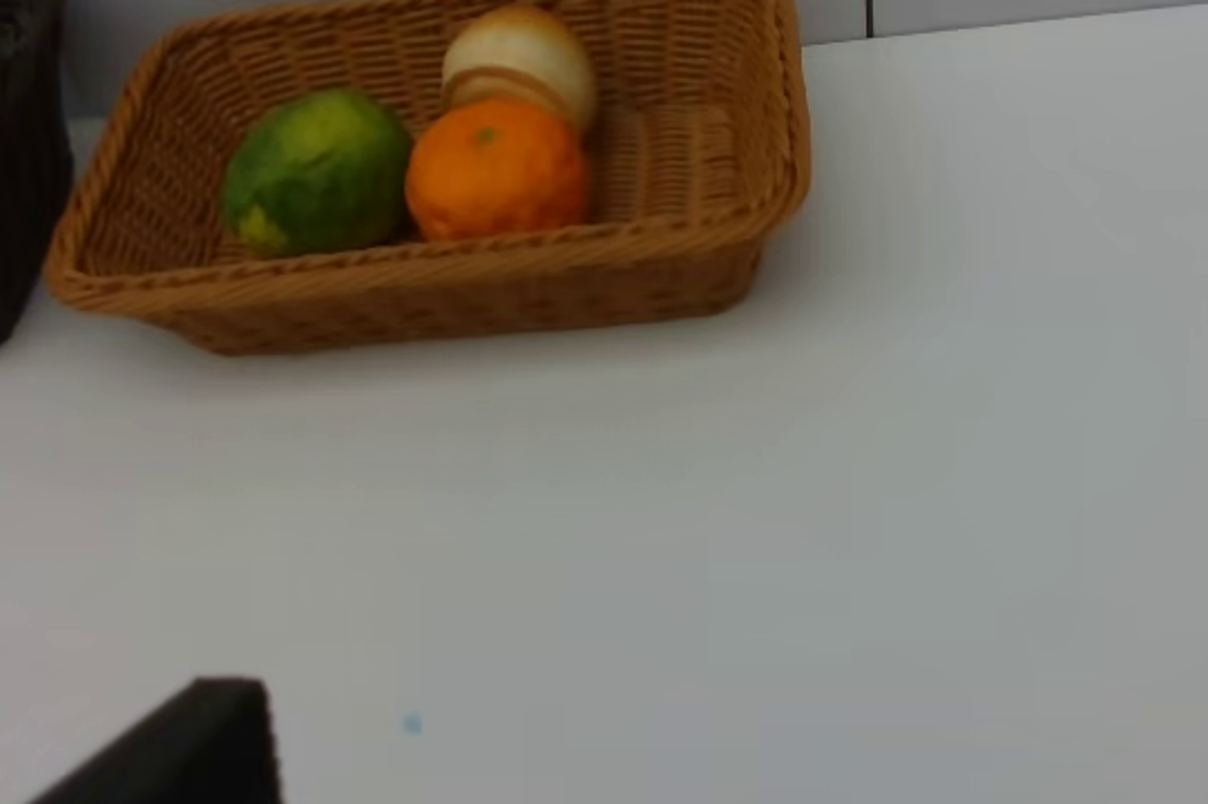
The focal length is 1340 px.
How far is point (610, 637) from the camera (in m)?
0.45
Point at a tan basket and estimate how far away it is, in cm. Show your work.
Pixel: (443, 282)
Opposite edges: (70, 205), (809, 123)
Size in pixels = sqrt((809 - 70)**2 + (205 - 123)**2) = 744 px
Actual size ~ 29.7 cm
Depth = focal length * actual size / size in pixels = 1340 * 29.7 / 744 = 53.5 cm
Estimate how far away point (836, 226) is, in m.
0.58
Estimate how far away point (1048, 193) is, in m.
0.58
